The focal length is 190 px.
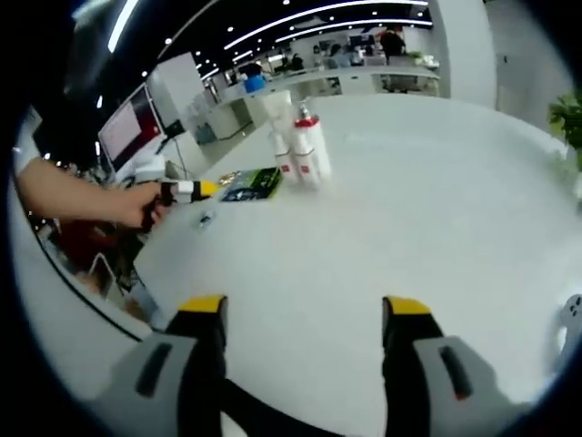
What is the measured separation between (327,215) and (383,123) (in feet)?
1.350

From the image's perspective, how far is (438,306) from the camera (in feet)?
0.538

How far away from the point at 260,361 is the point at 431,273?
240mm

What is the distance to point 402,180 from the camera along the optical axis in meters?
0.323

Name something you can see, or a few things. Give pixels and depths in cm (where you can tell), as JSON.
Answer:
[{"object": "white table", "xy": [436, 209], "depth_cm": 25.6}, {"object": "plant", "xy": [568, 118]}]

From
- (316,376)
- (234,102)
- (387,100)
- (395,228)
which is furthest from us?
(234,102)

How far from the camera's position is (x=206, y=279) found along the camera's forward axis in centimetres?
28.5

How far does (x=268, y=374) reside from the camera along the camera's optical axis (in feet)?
0.532

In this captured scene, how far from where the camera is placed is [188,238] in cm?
37.4

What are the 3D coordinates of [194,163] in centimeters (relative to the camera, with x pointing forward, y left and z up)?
(192.7, 127.8, 59.0)

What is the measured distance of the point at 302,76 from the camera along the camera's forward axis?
2.465m

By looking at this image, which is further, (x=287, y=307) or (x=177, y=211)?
(x=177, y=211)

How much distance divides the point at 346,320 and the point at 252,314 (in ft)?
0.404

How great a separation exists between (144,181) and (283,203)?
282 mm

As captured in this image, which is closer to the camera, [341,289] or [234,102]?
[341,289]

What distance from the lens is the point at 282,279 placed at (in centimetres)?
25.3

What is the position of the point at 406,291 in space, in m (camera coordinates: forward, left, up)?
(0.192, -0.126, -0.094)

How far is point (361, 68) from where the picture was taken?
2107 millimetres
